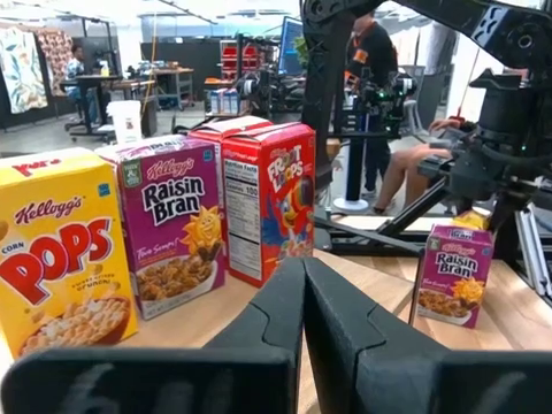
| the yellow box at <470, 219> observed depth | 50.4 centimetres. |
| d_depth(the surface at <349, 119>, the surface at <446, 339>) | 159.2 centimetres. |
| the surface at <503, 142> camera range | 44.4 centimetres. |
| the surface at <352, 236> distance from viewpoint | 70.3 centimetres. |
